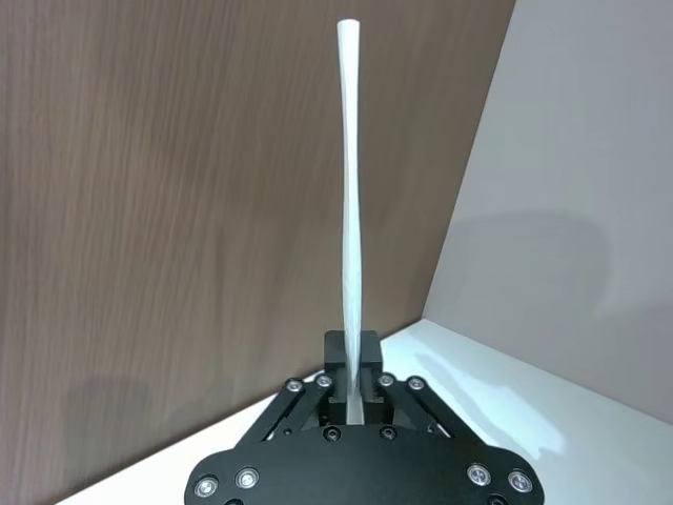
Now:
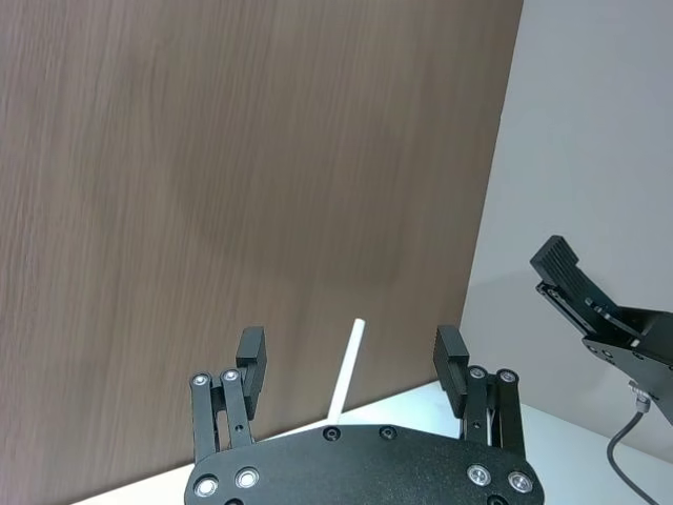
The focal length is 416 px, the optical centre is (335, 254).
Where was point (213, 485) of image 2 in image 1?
on the gripper
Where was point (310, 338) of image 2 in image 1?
[290, 289]
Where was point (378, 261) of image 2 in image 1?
[370, 195]
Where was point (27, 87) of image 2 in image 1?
out of view
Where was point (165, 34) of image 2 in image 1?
out of view
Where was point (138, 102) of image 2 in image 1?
out of view
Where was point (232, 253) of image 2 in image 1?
[198, 179]
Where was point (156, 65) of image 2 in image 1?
out of view
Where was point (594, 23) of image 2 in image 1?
out of view
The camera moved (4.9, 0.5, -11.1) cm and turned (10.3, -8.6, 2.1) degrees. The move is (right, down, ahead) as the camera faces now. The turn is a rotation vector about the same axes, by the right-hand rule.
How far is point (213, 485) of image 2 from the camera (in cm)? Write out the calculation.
Same point in image 1: it moves with the camera, so can't triangulate
Estimated depth ≈ 11.1 cm
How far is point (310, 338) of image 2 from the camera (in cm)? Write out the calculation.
Same point in image 1: (290, 289)
Lens distortion: small
With the camera's turn undone = (290, 289) rotated by (-10.3, 8.6, -2.1) degrees = (355, 367)
Disparity in x = 355 - 310 = 45 px
Pixels from centre = 355 - 335 = 20 px
Depth = (focal length * move right - pixels from centre * move ahead) / disparity = (416 * 4.9 - 20 * (-11.1)) / 45 = (2038.4 - (-222)) / 45 = 2260.4 / 45 = 50.2 cm
